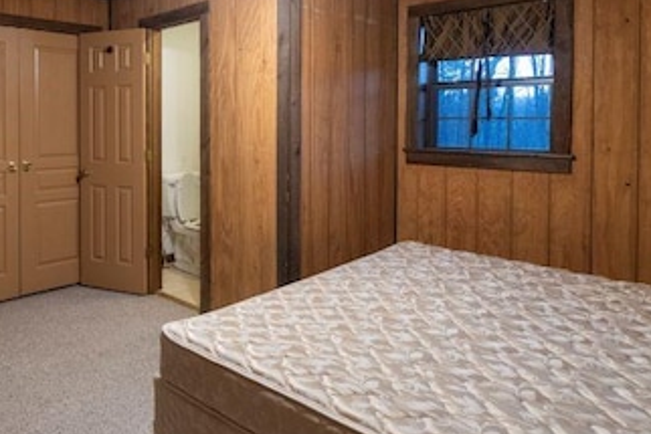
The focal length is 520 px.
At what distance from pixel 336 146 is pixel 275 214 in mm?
633

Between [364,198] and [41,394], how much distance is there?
230 cm

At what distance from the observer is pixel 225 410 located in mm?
1655

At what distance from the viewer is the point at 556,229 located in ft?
11.8

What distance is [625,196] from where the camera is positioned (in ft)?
11.0

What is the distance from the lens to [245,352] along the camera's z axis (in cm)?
171

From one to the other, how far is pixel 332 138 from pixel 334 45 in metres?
0.59

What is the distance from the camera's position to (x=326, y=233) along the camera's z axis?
11.2 feet

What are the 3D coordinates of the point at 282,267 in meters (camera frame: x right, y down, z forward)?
(-0.28, 0.28, 3.15)

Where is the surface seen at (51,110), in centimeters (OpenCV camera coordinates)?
(-212, -81, 363)

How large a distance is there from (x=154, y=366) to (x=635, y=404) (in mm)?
2086

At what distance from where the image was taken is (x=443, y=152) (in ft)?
12.6

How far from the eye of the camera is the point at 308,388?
154 centimetres

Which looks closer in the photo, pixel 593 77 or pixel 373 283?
pixel 373 283

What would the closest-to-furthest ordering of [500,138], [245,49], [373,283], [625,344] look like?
[625,344], [373,283], [245,49], [500,138]

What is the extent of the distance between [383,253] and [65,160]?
254cm

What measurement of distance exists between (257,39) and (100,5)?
1705 millimetres

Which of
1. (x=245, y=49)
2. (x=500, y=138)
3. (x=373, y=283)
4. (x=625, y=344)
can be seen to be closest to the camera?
(x=625, y=344)

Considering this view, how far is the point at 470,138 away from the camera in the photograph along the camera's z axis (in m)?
3.85

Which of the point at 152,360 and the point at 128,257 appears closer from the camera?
the point at 152,360

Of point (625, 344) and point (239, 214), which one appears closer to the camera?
point (625, 344)

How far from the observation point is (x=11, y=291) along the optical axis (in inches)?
140

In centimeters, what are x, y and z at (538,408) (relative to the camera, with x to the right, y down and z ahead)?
(51, 47, 158)
